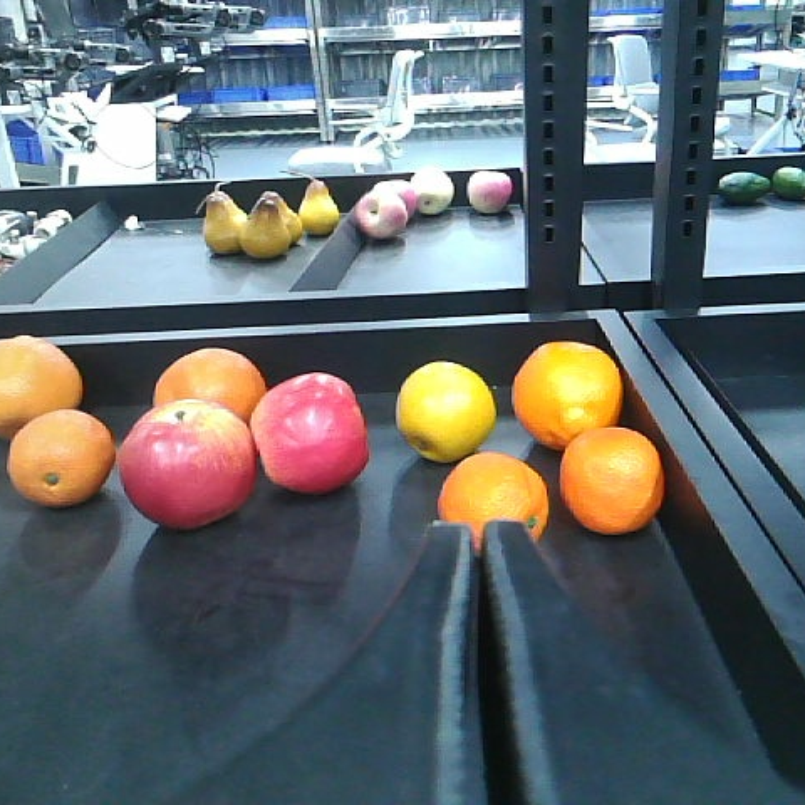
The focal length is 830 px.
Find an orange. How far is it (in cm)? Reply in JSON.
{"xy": [492, 497], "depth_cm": 53.6}
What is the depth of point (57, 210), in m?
1.50
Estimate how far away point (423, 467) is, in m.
0.69
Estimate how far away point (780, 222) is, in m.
1.39
